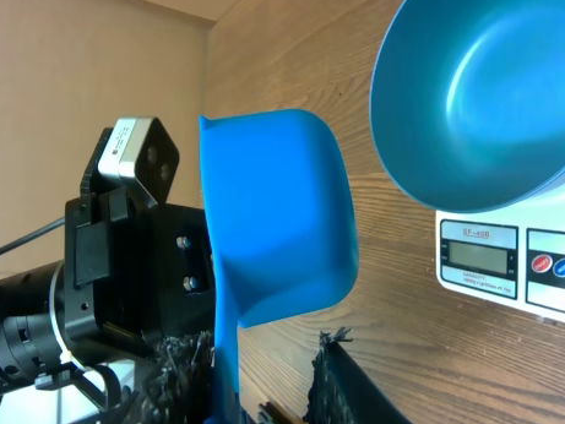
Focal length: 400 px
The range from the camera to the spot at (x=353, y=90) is 48.7 cm.
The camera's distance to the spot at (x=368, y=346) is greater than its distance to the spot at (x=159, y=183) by 22.4 cm.
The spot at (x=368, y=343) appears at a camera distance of 45.4 cm.
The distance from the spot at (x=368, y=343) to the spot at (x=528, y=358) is 17.7 cm.
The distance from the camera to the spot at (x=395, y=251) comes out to 42.4 cm.
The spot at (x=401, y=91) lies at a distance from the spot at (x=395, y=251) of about 17.5 cm.
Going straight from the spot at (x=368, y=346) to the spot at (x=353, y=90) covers 30.3 cm.
